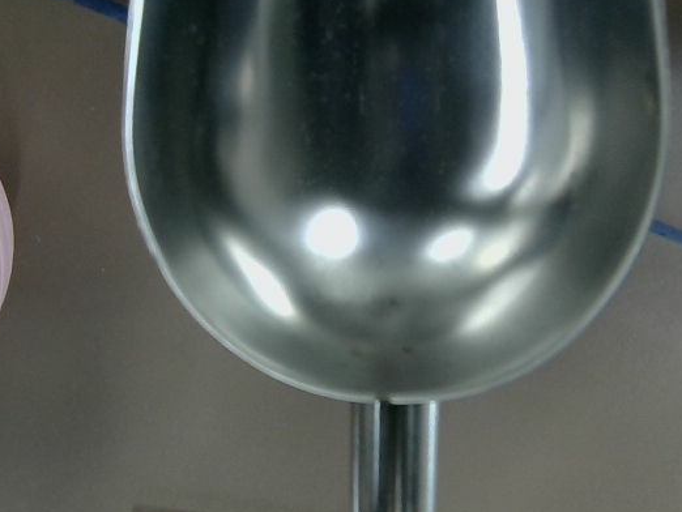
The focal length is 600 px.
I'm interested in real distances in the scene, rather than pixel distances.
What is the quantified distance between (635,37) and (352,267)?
80mm

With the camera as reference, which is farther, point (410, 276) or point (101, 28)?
point (101, 28)

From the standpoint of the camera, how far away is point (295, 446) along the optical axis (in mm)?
476

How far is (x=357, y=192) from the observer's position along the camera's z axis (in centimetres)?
13.7

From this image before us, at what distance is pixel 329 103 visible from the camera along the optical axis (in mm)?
138

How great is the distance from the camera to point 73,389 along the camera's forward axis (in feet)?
1.420

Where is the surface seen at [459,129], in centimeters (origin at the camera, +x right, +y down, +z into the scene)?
(2.6, -2.8, 13.5)

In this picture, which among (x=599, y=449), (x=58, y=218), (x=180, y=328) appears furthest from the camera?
(x=599, y=449)

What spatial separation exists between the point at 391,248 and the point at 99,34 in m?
0.305

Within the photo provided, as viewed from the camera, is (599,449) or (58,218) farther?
(599,449)

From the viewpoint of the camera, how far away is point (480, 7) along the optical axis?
13.4 cm

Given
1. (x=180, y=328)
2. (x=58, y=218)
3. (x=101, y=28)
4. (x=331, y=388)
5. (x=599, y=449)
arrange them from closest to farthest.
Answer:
(x=331, y=388)
(x=101, y=28)
(x=58, y=218)
(x=180, y=328)
(x=599, y=449)

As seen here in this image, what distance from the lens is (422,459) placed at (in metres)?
0.124

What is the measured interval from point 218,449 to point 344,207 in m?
0.379

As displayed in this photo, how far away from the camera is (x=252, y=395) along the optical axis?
1.496 feet

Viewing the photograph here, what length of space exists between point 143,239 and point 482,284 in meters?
0.321

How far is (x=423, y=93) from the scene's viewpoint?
13.6 centimetres

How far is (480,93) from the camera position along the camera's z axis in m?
0.135

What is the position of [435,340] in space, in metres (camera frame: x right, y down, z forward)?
(0.020, 0.018, 0.126)

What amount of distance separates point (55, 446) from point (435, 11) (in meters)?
0.434

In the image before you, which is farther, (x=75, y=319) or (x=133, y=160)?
(x=75, y=319)

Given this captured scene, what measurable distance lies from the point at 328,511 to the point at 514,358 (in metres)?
0.424

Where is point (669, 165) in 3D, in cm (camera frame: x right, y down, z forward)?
(24.2, -6.7, 44.6)
